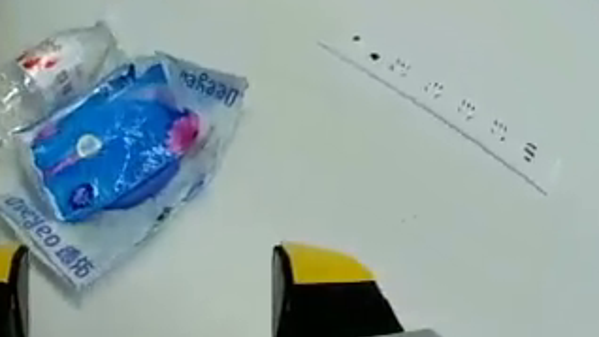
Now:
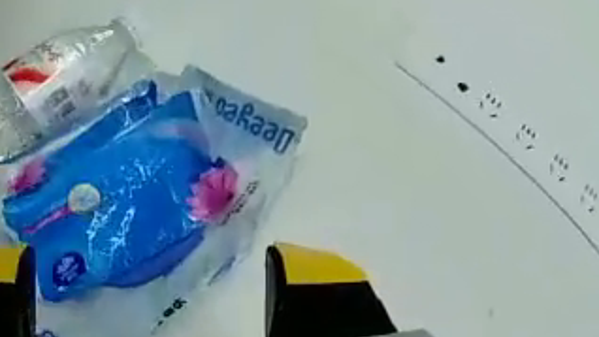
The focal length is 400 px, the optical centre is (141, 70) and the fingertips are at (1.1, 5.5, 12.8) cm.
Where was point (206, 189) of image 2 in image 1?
[178, 132]
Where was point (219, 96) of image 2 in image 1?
[182, 69]
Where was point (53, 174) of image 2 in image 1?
[64, 129]
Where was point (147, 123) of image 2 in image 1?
[131, 89]
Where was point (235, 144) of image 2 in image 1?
[196, 100]
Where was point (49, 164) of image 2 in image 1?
[60, 124]
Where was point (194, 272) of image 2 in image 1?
[174, 192]
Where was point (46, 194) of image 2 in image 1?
[60, 142]
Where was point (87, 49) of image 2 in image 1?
[81, 42]
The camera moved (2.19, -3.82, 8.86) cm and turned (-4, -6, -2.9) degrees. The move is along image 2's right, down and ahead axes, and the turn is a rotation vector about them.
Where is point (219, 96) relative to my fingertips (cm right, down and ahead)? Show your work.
Same point in image 1: (182, 69)
Lens distortion: small
With the camera's turn undone = (182, 69) rotated by (4, 6, 2.9) degrees = (226, 44)
Parallax in y = 44 - 96 = -52 px
Pixels from centre = 44 - 70 = -26 px
Depth = (focal length · move down - pixels from centre · move ahead) / parallax = (400 · (-3.82) - (-26) · 8.86) / (-52) = (-1528 - (-230.36)) / (-52) = -1297.64 / (-52) = 25.0 cm
Right of the camera = (x - centre x) · depth / focal length = (219 - 141) · 25.0 / 400 = 4.9 cm
Down from the camera = (y - centre y) · depth / focal length = (96 - 70) · 25.0 / 400 = 1.6 cm
Offset = (right, down, depth) - fingertips = (4.9, 1.6, 25.0) - (1.1, 5.5, 12.8) = (3.8, -3.9, 12.2) cm
Between the fingers? no
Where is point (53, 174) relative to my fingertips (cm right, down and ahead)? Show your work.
Same point in image 1: (64, 129)
Lens distortion: small
With the camera's turn undone = (64, 129) rotated by (4, 6, 2.9) degrees = (105, 97)
Parallax in y = 97 - 174 = -77 px
Pixels from centre = 97 - 70 = 27 px
Depth = (focal length · move down - pixels from centre · move ahead) / parallax = (400 · (-3.82) - 27 · 8.86) / (-77) = (-1528 - 239.22) / (-77) = -1767.22 / (-77) = 23.0 cm
Right of the camera ≈ -5.2 cm
Down from the camera ≈ 6.2 cm
Offset = (right, down, depth) - fingertips = (-5.2, 6.2, 23.0) - (1.1, 5.5, 12.8) = (-6.3, 0.7, 10.2) cm
Between the fingers? no
